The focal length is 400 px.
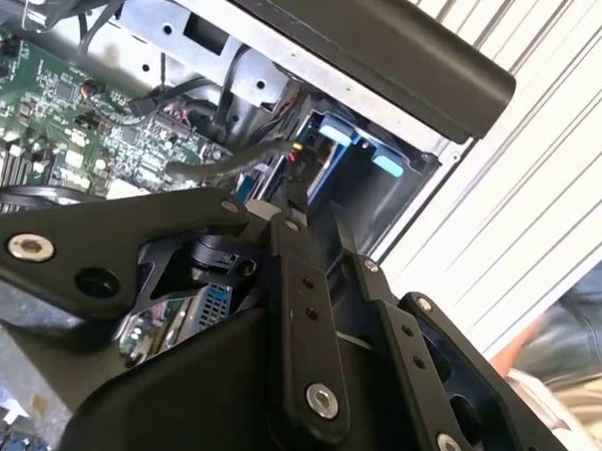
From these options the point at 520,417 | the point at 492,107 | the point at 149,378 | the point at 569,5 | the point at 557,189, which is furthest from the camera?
the point at 557,189

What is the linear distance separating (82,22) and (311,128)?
0.133 metres

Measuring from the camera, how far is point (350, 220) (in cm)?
27.3

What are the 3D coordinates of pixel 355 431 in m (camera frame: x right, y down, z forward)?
(0.010, 0.036, 0.068)

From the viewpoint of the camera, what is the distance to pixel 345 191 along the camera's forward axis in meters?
0.306

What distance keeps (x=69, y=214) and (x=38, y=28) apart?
0.151m

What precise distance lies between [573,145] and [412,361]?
36.8 centimetres

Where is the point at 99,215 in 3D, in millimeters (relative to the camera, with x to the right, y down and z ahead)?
(-41, -2, 80)

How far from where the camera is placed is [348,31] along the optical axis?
163mm

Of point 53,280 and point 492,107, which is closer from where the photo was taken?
point 53,280

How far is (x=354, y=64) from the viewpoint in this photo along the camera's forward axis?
0.169m

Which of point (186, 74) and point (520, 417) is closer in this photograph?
point (520, 417)

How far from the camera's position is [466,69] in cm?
17.1

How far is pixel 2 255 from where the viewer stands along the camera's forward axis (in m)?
0.061

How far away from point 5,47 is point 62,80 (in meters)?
0.042

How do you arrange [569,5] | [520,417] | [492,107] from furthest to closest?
[569,5]
[492,107]
[520,417]

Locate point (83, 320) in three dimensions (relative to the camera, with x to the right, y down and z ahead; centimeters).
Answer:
(-3.4, 1.5, 6.1)

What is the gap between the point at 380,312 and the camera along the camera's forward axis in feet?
0.315

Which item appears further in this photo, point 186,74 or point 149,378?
point 186,74

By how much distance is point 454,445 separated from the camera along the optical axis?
66mm

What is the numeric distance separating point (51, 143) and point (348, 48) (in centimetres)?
29.0

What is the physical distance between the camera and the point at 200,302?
0.293m

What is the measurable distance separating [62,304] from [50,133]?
0.336 meters
